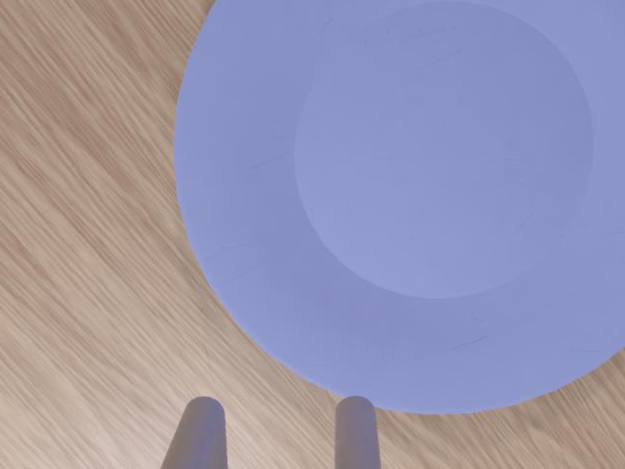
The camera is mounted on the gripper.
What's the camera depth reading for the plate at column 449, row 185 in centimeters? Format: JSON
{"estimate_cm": 31}
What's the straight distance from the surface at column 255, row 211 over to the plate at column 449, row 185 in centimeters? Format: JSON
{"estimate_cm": 8}
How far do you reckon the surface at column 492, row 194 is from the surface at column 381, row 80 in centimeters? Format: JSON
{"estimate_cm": 7}
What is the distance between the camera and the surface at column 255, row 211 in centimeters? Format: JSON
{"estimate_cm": 31}
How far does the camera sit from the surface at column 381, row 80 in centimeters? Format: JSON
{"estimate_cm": 30}
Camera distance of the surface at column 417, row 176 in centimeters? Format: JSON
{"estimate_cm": 31}
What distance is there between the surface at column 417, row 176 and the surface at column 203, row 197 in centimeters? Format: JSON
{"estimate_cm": 9}
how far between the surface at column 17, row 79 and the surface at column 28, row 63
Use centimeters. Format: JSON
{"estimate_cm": 1}
